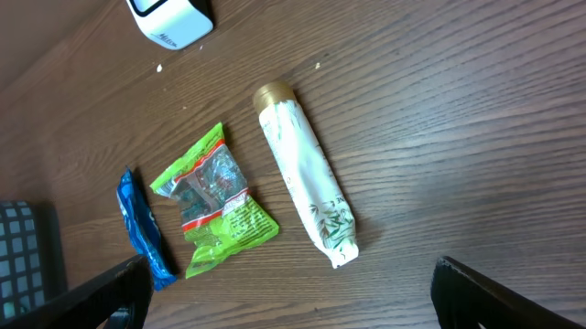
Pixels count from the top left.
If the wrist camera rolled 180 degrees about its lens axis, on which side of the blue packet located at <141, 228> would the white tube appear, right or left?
Left.

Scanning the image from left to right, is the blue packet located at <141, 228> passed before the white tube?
Yes.

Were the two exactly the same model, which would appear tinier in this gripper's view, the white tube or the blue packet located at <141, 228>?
The blue packet.

